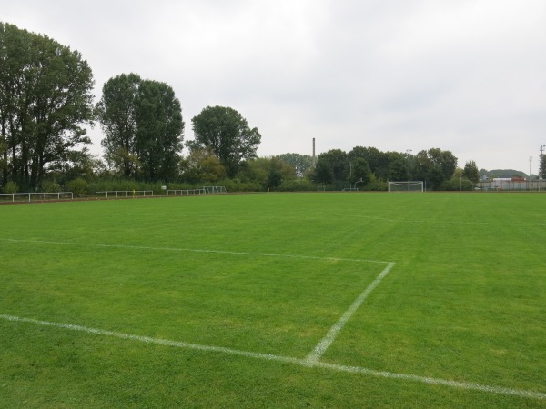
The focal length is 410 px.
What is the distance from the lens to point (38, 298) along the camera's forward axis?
5988 mm

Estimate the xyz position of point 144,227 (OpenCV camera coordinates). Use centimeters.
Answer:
(-486, 88, 1534)

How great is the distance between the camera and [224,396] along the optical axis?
10.8 ft

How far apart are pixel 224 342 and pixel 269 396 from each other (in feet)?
3.86

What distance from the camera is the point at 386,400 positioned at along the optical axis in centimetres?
322

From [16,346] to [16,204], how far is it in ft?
117

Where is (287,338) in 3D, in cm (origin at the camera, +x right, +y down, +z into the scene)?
(15, 146, 443)

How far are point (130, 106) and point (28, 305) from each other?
61.9m

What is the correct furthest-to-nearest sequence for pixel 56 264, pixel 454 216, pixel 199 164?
pixel 199 164
pixel 454 216
pixel 56 264

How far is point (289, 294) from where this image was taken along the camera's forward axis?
6.14 metres

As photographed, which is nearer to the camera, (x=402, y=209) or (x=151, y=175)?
(x=402, y=209)

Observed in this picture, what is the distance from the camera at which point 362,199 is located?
133 ft

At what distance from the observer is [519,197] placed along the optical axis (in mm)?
43125

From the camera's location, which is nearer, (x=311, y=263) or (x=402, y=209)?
(x=311, y=263)

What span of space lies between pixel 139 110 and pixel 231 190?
2296cm

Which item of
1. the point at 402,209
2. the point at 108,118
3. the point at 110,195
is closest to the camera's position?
the point at 402,209

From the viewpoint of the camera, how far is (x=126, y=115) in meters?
62.2

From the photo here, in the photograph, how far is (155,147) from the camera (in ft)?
209

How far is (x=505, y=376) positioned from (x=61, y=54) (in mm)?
55126

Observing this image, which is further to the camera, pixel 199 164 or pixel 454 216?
pixel 199 164

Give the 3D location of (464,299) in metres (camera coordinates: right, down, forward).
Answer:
(2.76, 1.37, 5.85)

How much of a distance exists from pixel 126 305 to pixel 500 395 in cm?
456

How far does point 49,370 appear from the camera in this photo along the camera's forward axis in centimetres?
377
